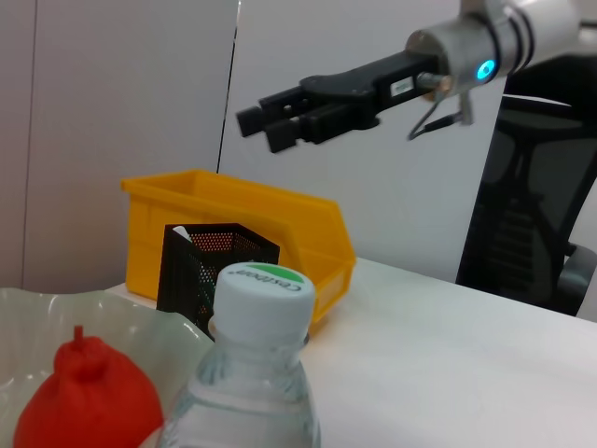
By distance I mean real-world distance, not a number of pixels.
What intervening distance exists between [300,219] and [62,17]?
306mm

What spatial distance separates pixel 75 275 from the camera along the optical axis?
0.63 m

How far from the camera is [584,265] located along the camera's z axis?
1300 mm

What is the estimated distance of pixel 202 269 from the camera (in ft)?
1.38

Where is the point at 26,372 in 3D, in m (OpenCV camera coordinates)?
(-0.192, 0.106, 0.414)

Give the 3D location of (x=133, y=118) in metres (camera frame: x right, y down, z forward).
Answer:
(-0.185, -0.127, 0.669)

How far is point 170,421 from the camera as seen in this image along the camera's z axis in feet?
0.60

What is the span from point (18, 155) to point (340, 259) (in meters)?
0.33

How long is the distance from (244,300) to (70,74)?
47.3 cm

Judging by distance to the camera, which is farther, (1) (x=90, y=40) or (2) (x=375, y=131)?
(2) (x=375, y=131)

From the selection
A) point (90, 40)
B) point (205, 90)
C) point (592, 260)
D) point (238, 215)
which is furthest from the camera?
point (592, 260)

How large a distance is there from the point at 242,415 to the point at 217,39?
0.73 m

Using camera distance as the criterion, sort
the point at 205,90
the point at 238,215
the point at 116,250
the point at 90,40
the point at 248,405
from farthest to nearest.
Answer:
the point at 205,90, the point at 116,250, the point at 90,40, the point at 238,215, the point at 248,405

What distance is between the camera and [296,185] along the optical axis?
889mm

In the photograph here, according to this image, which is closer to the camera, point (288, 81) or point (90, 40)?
point (90, 40)

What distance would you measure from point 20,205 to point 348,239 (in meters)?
0.33

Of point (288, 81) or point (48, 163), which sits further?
point (288, 81)

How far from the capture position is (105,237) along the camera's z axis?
0.67 meters

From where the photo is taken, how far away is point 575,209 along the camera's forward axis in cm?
158.5

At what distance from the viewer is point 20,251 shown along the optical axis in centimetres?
55.2

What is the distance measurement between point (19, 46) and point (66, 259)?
22.7 centimetres

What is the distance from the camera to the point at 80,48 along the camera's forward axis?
563mm

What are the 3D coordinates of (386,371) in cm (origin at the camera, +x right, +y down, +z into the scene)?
(8.6, 13.2, 51.7)
